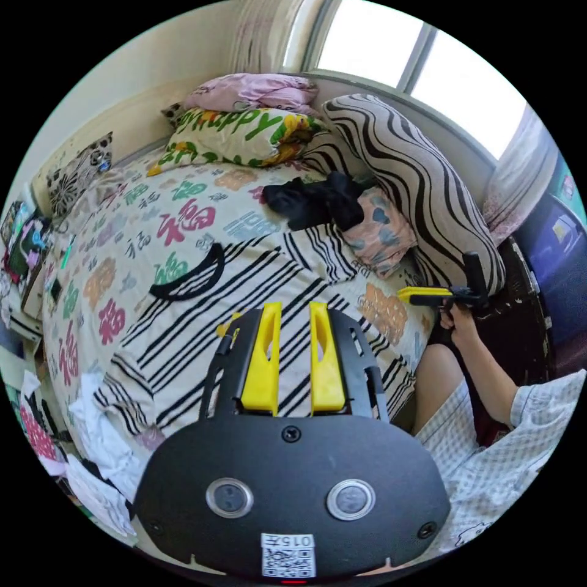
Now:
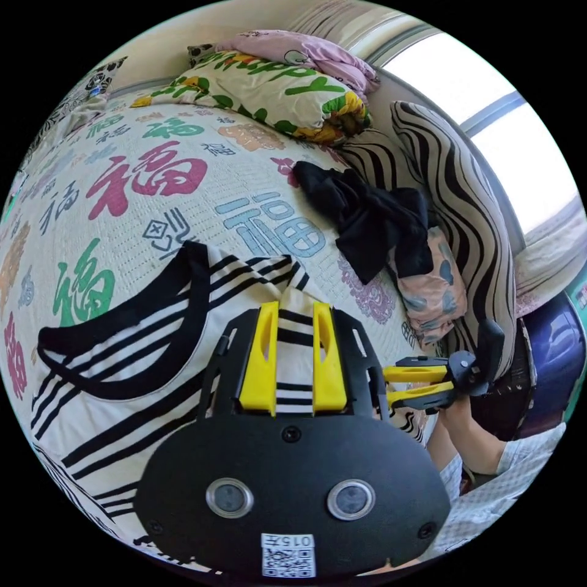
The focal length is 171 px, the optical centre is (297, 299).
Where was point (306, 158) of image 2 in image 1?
[271, 181]
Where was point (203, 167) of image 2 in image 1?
[213, 210]
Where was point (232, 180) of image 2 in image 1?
[228, 212]
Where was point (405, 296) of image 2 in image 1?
[350, 243]
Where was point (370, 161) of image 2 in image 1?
[323, 159]
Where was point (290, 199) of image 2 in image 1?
[260, 212]
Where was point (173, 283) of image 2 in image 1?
[211, 258]
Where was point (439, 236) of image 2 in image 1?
[372, 193]
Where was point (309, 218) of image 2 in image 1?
[271, 218]
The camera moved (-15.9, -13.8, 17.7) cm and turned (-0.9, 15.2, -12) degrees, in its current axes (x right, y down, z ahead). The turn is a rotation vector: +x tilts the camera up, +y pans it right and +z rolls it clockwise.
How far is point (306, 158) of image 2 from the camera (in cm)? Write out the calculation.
Match in image 1: (271, 181)
Lens distortion: too large to triangulate
Estimated depth ≈ 33.4 cm
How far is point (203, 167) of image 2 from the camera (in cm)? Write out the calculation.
Match in image 1: (213, 210)
Lens distortion: too large to triangulate
Estimated depth ≈ 18.7 cm
